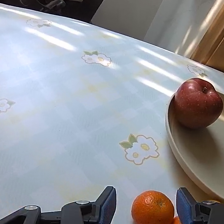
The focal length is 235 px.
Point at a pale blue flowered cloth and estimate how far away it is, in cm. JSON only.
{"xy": [23, 112], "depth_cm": 22.7}
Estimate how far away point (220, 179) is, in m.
0.274
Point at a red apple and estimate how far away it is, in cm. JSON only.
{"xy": [198, 104], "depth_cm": 26.4}
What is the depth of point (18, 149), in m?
0.200
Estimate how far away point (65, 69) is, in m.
0.294
